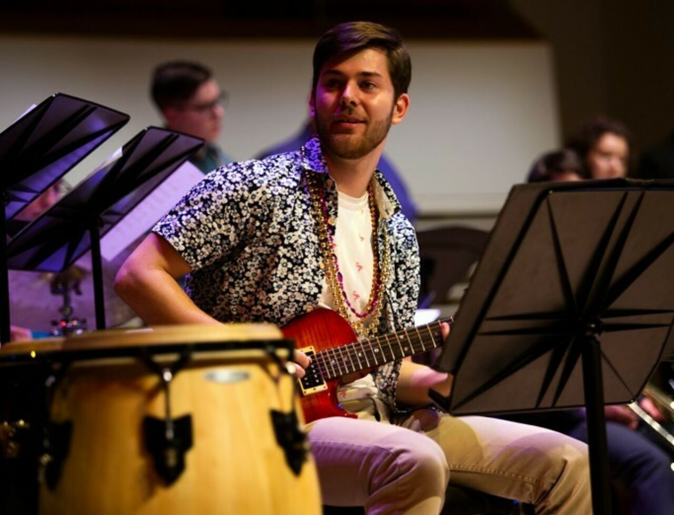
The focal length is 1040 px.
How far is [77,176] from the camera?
16.0ft

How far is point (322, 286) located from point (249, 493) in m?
1.17

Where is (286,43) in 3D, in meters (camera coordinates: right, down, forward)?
(-0.32, -1.34, 6.48)

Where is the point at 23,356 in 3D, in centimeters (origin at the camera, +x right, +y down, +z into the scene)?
(-75, 24, 248)

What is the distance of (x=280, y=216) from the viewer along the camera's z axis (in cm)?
310

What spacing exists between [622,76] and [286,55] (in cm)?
266

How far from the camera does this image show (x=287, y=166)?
10.5 feet

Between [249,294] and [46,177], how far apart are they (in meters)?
0.78

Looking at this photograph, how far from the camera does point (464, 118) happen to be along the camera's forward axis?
22.3 ft

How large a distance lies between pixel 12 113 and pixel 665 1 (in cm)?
467

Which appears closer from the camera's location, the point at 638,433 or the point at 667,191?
the point at 667,191

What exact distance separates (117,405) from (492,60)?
17.4 ft

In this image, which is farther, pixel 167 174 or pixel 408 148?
pixel 408 148

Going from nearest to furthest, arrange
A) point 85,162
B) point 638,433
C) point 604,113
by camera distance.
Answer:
point 638,433 < point 85,162 < point 604,113

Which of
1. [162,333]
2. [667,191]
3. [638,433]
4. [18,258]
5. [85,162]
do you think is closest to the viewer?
[162,333]

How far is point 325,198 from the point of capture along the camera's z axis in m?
3.23

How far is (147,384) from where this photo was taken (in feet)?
6.61

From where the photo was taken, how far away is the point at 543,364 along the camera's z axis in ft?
8.71

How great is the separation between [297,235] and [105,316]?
1046 millimetres

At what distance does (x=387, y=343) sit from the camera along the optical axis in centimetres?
307

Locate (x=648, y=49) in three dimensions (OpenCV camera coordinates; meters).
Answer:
(2.27, -1.51, 7.55)

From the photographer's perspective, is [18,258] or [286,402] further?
[18,258]

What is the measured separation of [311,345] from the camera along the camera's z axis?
120 inches
